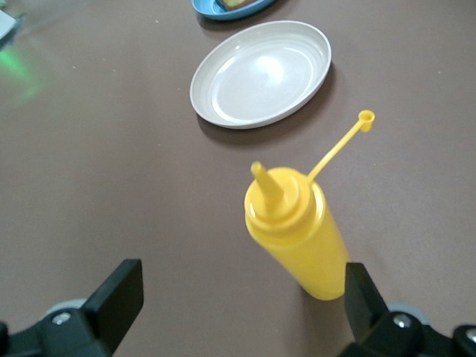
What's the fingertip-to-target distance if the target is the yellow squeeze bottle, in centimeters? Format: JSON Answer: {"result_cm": 3.2}
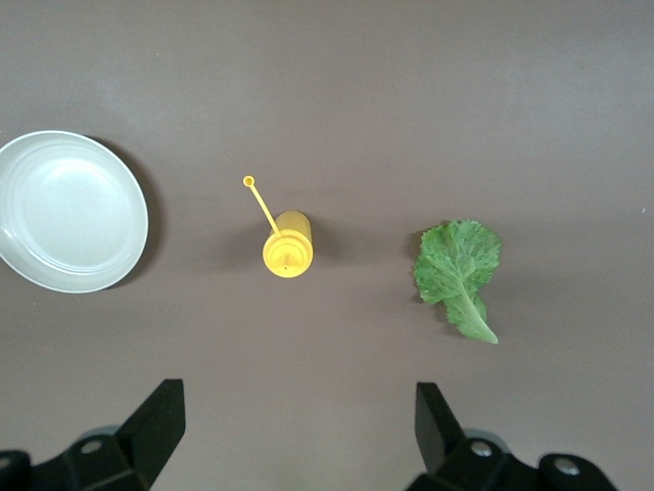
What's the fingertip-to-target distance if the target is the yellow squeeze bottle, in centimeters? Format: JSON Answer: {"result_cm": 21.3}
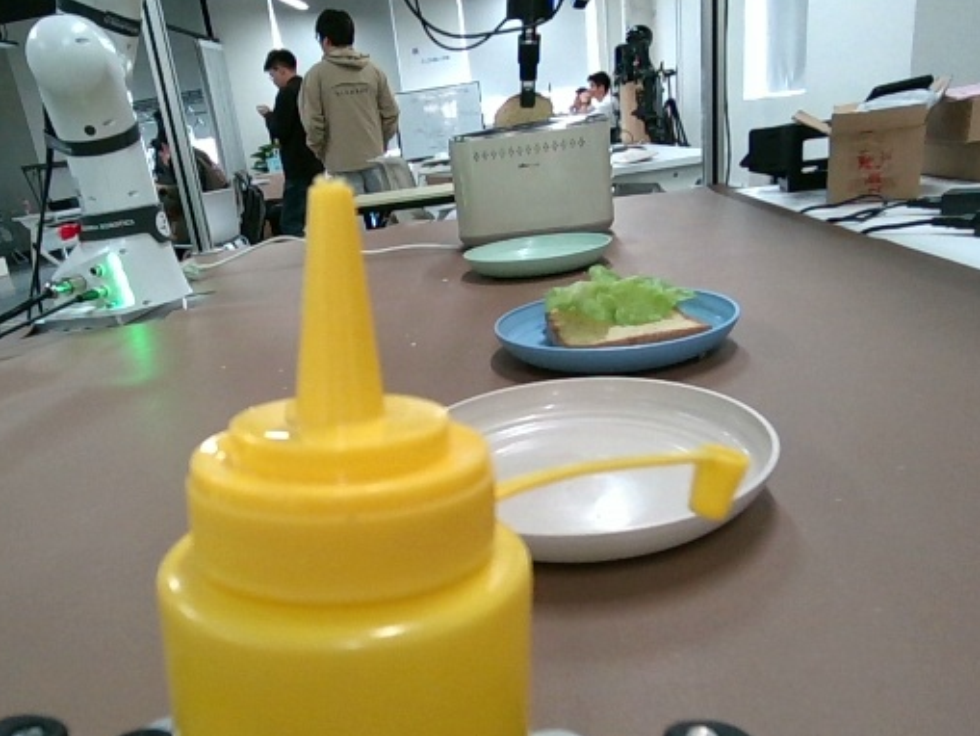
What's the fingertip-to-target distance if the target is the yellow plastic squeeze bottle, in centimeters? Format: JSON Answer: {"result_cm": 9.2}
